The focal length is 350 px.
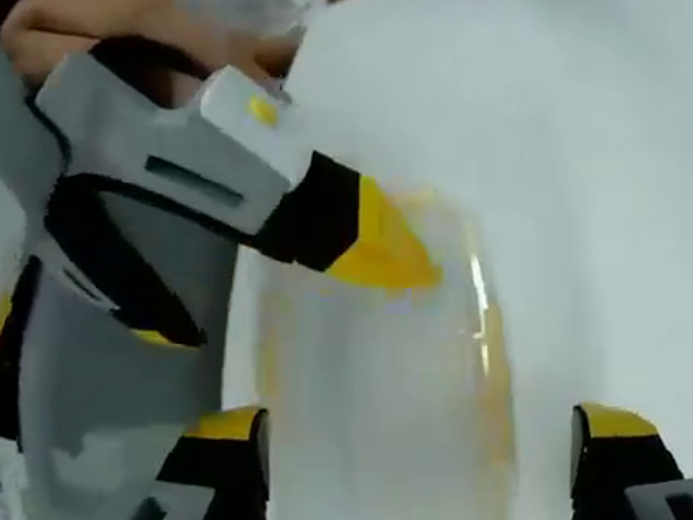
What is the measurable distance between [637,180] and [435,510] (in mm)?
252

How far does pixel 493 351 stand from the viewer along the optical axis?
0.184 metres

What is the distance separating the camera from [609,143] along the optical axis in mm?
187

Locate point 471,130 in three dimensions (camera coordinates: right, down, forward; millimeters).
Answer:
(94, -101, 245)

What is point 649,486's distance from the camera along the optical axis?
0.142 ft

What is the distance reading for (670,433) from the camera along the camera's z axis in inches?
4.42

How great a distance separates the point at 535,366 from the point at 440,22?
36.5 cm

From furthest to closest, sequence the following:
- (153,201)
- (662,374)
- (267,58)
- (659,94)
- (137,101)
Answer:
(267,58) > (659,94) > (662,374) > (153,201) > (137,101)

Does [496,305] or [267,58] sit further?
[267,58]

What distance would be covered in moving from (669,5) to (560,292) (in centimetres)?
40.3

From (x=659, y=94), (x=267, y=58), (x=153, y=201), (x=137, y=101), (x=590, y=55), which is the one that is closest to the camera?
(x=137, y=101)

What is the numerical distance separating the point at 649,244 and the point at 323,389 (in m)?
0.234

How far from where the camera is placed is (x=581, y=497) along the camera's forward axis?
6.3 centimetres

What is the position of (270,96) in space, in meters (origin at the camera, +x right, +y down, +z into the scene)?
(-0.019, -0.038, 0.076)

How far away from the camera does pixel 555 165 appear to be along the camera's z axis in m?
0.203

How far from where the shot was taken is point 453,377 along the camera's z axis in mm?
190

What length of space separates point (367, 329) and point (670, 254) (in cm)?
20.5

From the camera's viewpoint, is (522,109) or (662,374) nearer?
(662,374)

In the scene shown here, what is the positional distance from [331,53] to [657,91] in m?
0.363

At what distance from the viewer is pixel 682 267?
0.454ft

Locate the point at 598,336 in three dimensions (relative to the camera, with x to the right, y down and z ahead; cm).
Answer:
(13.9, 4.6, 15.6)

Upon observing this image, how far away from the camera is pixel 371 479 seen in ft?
0.621

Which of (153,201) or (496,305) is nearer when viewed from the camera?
(153,201)
